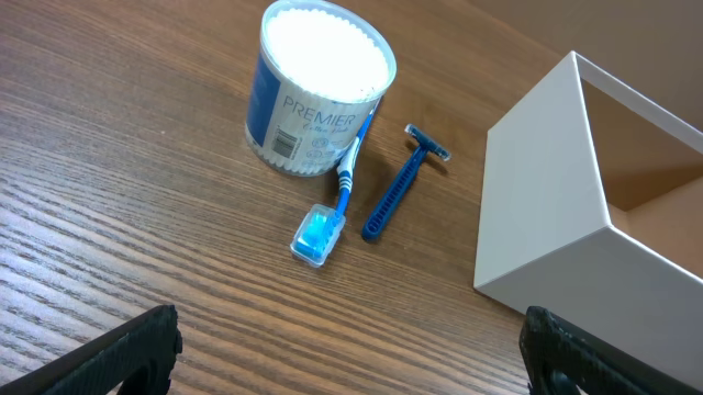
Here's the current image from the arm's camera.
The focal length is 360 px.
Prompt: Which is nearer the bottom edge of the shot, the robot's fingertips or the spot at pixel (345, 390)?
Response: The spot at pixel (345, 390) is nearer the bottom of the shot than the robot's fingertips.

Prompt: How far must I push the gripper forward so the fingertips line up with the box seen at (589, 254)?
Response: Depth-wise, along the approach, the box lies in front of the fingers by 86 millimetres.

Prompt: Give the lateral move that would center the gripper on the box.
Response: Taken left-right from the claw, the box is located 127 millimetres to the right.

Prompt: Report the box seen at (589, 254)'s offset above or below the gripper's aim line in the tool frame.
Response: In the gripper's own frame, the vertical correction needed to align with the box seen at (589, 254) is 38 millimetres down.

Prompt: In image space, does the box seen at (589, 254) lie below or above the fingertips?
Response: In the photo, the box seen at (589, 254) is above the fingertips.

